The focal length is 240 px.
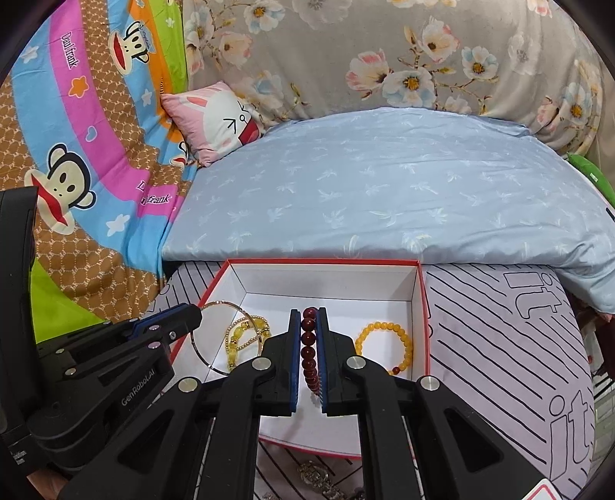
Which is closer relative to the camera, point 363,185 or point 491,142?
point 363,185

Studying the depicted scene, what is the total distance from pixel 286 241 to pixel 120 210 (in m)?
0.429

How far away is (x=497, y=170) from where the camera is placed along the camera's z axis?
0.404m

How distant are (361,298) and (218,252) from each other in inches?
9.17

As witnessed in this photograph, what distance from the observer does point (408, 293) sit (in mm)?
256

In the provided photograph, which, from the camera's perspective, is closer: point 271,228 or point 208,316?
point 208,316

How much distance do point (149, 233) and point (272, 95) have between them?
80.0 cm

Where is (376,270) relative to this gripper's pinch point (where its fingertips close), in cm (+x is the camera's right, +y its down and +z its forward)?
(7.1, -2.4, 11.5)

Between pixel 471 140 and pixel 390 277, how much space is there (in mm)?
646

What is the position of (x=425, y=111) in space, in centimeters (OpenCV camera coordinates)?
(46.3, -58.5, 73.3)

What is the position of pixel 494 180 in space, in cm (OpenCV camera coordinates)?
(39.3, -16.6, 37.1)

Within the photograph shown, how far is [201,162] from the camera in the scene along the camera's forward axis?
751mm

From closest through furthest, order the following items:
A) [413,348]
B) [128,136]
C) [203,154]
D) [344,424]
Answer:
[344,424] → [413,348] → [128,136] → [203,154]

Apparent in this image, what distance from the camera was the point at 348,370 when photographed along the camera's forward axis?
0.230 feet

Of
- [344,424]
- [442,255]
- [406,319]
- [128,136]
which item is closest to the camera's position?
[344,424]

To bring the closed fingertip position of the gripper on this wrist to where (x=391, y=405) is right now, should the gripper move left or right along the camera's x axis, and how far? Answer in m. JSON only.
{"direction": "right", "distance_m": 0.021}

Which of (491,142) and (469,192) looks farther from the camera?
(491,142)

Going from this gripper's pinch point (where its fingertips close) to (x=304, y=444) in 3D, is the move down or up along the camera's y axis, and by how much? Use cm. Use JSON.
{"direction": "down", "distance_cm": 13.3}

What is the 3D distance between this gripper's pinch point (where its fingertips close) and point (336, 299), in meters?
0.166

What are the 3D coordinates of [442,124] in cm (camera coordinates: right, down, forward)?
(47.4, -47.4, 64.7)

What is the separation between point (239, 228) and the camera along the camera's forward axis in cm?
39.4

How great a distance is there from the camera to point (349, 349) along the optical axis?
8.4cm

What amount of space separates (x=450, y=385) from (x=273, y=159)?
650mm

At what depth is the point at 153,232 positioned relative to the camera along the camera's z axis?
0.425 meters

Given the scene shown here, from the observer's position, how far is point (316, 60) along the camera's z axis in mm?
695

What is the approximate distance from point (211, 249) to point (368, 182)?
0.307 metres

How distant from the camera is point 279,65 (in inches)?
28.63
